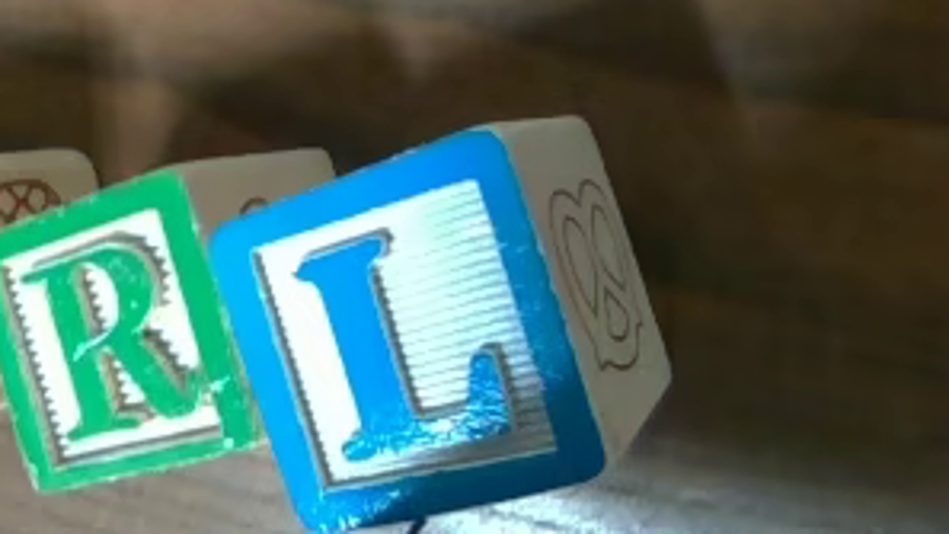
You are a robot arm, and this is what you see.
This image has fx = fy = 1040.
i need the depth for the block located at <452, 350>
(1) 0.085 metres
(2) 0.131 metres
(1) 0.085 metres
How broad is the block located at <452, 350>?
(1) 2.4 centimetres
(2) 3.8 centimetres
(2) 3.8 centimetres
